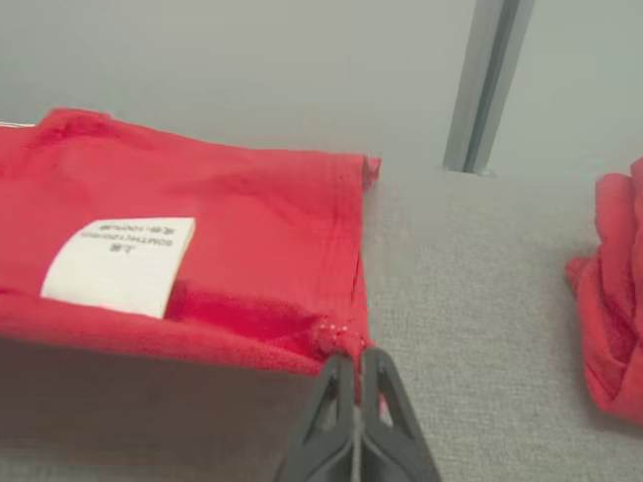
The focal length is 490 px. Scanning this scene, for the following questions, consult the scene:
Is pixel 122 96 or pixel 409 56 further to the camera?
pixel 122 96

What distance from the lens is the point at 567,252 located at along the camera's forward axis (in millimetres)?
305

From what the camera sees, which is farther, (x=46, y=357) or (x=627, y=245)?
(x=627, y=245)

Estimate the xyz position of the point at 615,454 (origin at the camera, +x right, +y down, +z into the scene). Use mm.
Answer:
(120, 86, 180)

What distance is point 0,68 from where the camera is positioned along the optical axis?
70.5 centimetres

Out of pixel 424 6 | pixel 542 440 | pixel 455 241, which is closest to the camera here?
pixel 542 440

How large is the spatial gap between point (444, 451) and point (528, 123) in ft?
1.953

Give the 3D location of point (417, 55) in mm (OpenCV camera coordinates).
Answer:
(119, -225, 641)

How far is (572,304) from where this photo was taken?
259 mm

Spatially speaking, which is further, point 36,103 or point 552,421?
point 36,103

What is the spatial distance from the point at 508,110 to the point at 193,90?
41.4 cm

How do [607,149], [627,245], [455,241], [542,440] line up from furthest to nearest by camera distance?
[607,149]
[455,241]
[627,245]
[542,440]

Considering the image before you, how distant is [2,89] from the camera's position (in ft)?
2.360

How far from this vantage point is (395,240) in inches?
11.68

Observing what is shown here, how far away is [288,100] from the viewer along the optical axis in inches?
27.02

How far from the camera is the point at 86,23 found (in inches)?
26.10

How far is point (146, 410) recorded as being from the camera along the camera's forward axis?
18.1 centimetres

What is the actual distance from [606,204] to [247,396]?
0.206 m

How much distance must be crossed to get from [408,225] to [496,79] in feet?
1.376

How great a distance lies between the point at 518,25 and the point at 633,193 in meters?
0.437

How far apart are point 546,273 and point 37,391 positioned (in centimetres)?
26.3

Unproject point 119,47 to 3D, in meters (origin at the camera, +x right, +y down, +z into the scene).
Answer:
(-0.254, -0.240, 0.675)

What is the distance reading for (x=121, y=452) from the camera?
16.6 cm
